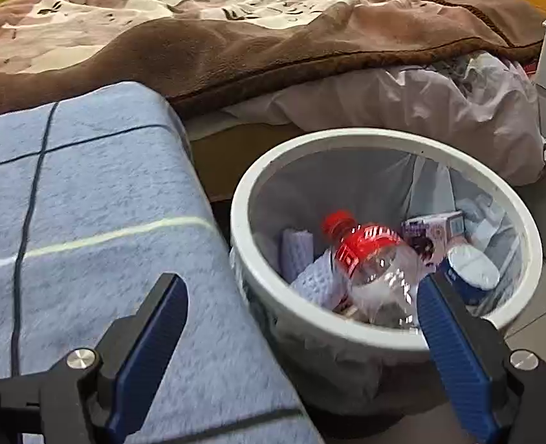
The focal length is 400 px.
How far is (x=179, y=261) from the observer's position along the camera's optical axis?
0.827 ft

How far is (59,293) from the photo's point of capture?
228 mm

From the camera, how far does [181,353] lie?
205mm

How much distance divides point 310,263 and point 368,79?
0.442 metres

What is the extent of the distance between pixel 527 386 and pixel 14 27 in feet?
5.053

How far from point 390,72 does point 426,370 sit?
590 mm

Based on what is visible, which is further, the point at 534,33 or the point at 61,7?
the point at 61,7

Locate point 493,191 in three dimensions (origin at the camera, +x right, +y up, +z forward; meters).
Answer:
(0.195, 0.023, 0.315)

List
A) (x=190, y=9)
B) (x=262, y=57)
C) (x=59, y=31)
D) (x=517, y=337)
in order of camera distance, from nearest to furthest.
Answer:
(x=262, y=57) → (x=517, y=337) → (x=59, y=31) → (x=190, y=9)

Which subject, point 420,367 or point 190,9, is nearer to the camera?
point 420,367

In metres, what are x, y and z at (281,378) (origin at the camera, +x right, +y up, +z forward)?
(0.003, -0.084, 0.201)

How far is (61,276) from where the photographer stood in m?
0.237

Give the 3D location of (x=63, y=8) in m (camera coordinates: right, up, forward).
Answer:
(-0.822, 0.779, 1.208)

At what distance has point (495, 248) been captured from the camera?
0.310m

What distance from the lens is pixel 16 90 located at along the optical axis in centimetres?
53.6

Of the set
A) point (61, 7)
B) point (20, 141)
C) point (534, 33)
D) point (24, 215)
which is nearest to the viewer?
point (24, 215)

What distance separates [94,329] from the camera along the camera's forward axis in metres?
0.211

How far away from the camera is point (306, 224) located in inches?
14.86

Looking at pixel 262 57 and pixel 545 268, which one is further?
pixel 545 268

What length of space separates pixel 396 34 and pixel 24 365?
870mm

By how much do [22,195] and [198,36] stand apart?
1.451ft

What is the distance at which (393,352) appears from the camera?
200 millimetres

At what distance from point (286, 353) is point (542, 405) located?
0.656 ft
